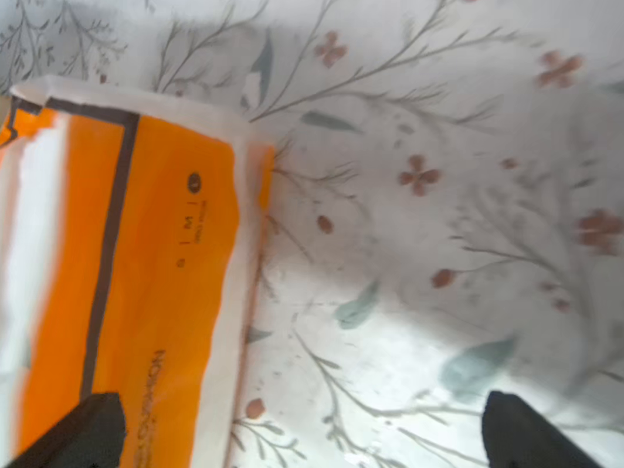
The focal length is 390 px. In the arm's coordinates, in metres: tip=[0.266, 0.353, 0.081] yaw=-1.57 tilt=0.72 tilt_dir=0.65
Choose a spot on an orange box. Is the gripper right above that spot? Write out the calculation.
Orange box: at (122, 247)
Where the gripper would land: (383, 349)
Gap right in the picture ≈ -0.055 m
Gap up in the picture ≈ 0.038 m
Picture right, in the arm's axes = (cos(yaw), sin(yaw)) = (cos(-1.57), sin(-1.57)) = (0.001, -1.000)
Picture up, in the arm's axes = (-sin(yaw), cos(yaw)) = (1.000, 0.001)
Move = gap right * picture right + gap up * picture up = -0.055 * (0.001, -1.000) + 0.038 * (1.000, 0.001) = (0.038, 0.055) m
New position = tip + move = (0.266, 0.353) + (0.038, 0.055) = (0.304, 0.408) m
Length of the move = sqrt(0.038^2 + 0.055^2) = 0.067 m
Lined up (within 0.02 m)? 0.067 >= 0.02, so no
